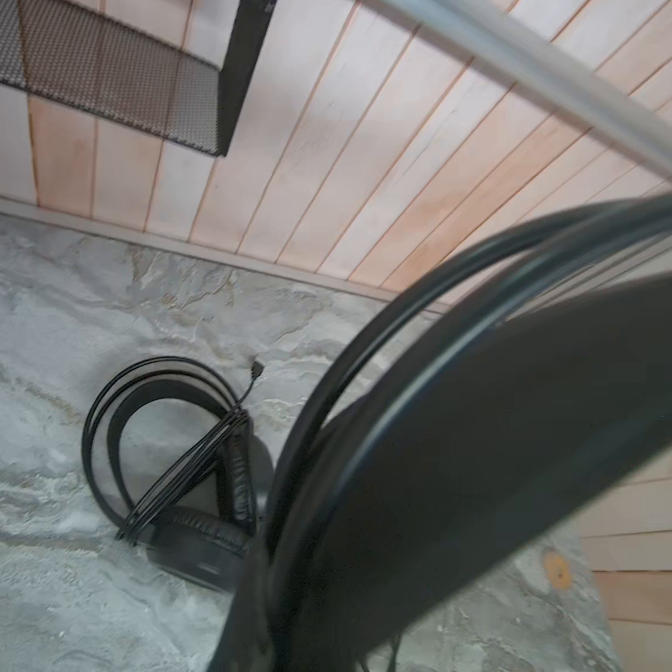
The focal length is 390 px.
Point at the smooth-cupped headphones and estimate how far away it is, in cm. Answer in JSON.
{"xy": [191, 486], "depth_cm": 37.6}
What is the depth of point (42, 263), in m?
0.48
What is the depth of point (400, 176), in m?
0.54
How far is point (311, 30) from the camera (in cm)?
38.5
